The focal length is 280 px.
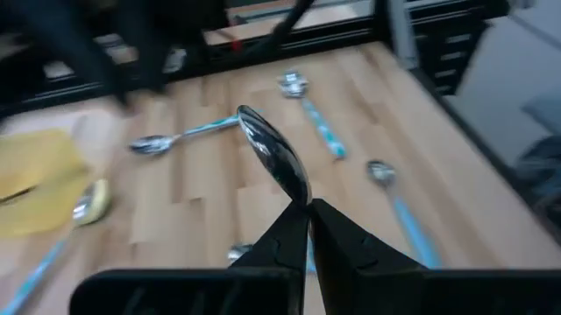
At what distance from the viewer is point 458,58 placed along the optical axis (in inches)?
24.44

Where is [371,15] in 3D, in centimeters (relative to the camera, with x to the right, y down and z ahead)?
(17.2, -28.2, 54.9)

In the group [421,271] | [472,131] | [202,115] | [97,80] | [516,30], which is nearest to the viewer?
[421,271]

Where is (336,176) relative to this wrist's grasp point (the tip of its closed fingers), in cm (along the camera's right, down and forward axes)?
(5.8, 0.2, 25.6)

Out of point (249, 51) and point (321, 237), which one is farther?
point (249, 51)

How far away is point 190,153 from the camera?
415 millimetres

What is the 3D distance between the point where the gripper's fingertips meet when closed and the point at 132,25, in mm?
115

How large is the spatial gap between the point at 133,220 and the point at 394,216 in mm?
314

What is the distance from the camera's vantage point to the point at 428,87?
0.461 metres

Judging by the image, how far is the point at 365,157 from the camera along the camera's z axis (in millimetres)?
380

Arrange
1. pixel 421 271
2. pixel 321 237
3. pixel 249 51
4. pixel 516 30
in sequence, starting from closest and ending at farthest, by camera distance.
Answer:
pixel 421 271
pixel 321 237
pixel 249 51
pixel 516 30

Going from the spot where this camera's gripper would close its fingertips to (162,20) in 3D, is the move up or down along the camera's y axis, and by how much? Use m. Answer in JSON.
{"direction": "up", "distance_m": 0.097}

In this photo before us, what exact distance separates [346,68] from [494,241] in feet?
1.146

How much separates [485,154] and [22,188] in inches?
25.01

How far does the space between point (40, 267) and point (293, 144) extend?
1.080ft

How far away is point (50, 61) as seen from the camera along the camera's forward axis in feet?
0.520

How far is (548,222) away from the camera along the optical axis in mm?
290

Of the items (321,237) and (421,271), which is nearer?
(421,271)

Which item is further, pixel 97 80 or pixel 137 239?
pixel 137 239

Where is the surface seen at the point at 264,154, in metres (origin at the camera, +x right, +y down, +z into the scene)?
(-0.007, -0.002, 0.100)

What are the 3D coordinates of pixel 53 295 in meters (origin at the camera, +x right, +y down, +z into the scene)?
(-0.246, 0.145, 0.301)

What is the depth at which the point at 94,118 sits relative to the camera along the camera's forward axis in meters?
0.489

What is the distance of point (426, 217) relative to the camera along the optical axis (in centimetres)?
31.8

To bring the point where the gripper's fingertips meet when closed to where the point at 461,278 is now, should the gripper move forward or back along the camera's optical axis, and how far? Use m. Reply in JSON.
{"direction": "back", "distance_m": 0.075}

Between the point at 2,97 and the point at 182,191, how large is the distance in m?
0.217

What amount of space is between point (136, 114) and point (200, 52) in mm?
162

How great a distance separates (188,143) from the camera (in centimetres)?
42.7
